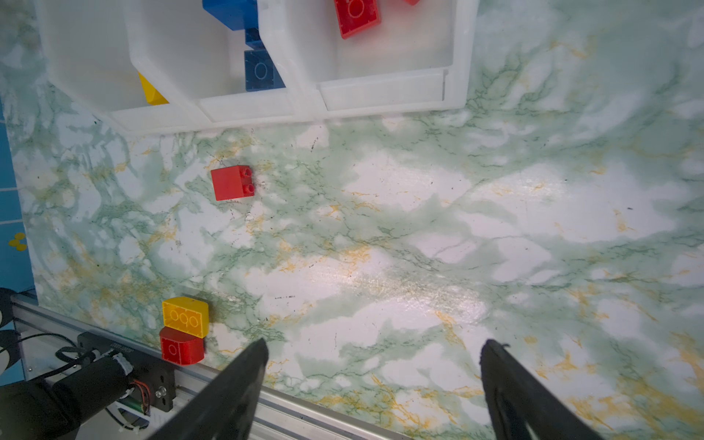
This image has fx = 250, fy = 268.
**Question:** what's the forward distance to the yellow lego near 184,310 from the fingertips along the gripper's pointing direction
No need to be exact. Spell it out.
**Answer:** six inches

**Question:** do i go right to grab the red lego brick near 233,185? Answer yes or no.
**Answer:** no

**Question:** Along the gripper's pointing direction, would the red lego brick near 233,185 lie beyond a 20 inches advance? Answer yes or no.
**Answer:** no

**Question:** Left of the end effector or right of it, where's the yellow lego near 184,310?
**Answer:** left

